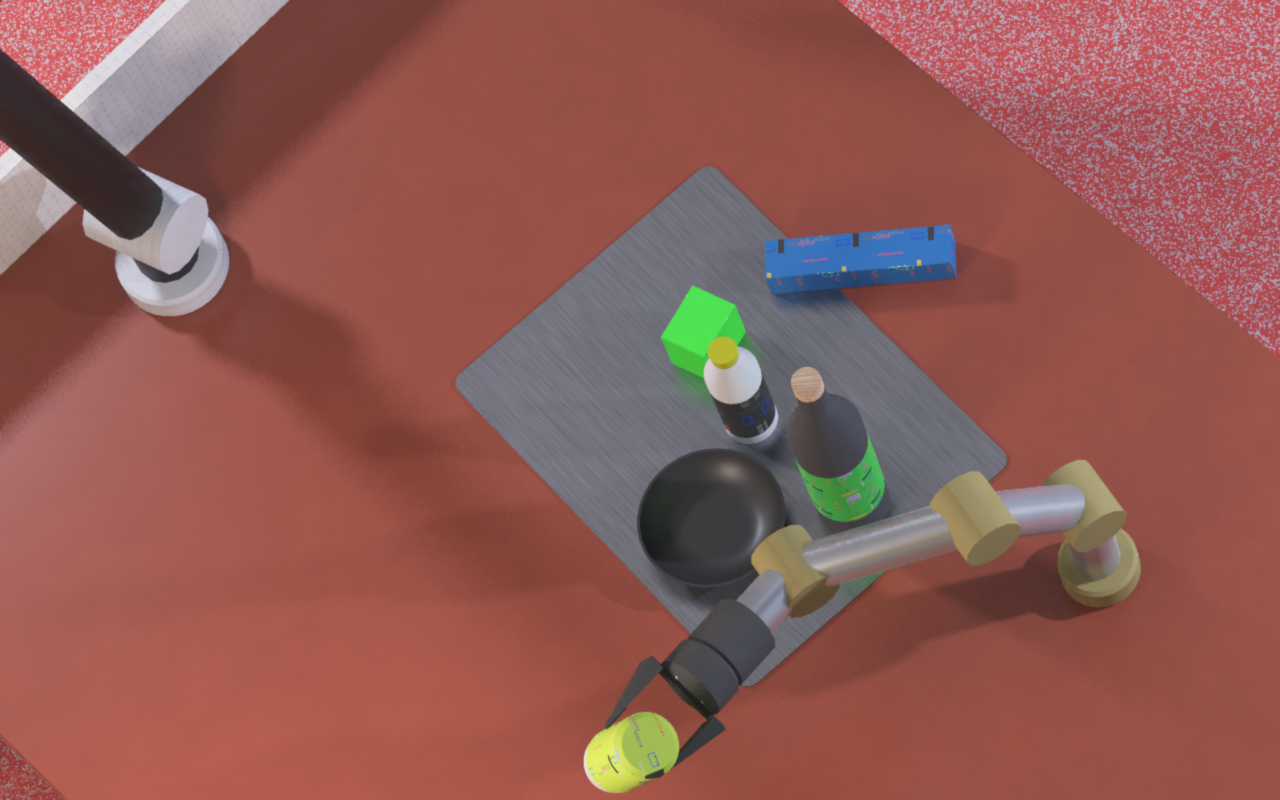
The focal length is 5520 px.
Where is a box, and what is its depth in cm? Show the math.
Pixel: (860, 259)
Edge pixels: (765, 267), (955, 251)
Size in the image = sqrt((955 - 765)**2 + (267 - 251)**2) = 191 px
Actual size ~ 19.8 cm
Depth = focal length * actual size / size in the image = 5520 * 19.8 / 191 = 572.2 cm
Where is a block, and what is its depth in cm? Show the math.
Pixel: (700, 329)
Edge pixels: (683, 367), (723, 300)
Size in the image = sqrt((723 - 683)**2 + (367 - 300)**2) = 78 px
Actual size ~ 8.3 cm
Depth = focal length * actual size / size in the image = 5520 * 8.3 / 78 = 587.4 cm
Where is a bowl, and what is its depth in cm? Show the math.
Pixel: (709, 516)
Edge pixels: (669, 577), (748, 456)
Size in the image = sqrt((748 - 669)**2 + (577 - 456)**2) = 145 px
Actual size ~ 14.9 cm
Depth = focal length * actual size / size in the image = 5520 * 14.9 / 145 = 567.2 cm
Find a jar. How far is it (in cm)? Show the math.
Pixel: (631, 753)
Edge pixels: (616, 723), (645, 782)
Size in the image = sqrt((645 - 616)**2 + (782 - 723)**2) = 66 px
Actual size ~ 6.2 cm
Depth = focal length * actual size / size in the image = 5520 * 6.2 / 66 = 518.5 cm
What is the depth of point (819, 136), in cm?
579.8
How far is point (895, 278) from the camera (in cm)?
569.6
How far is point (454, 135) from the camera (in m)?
5.88
